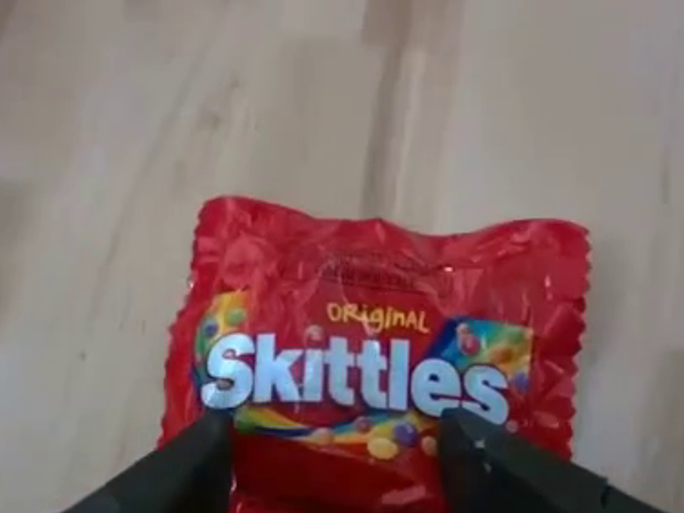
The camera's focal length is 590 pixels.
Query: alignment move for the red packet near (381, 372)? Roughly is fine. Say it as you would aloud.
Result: Right: one centimetre, up: one centimetre
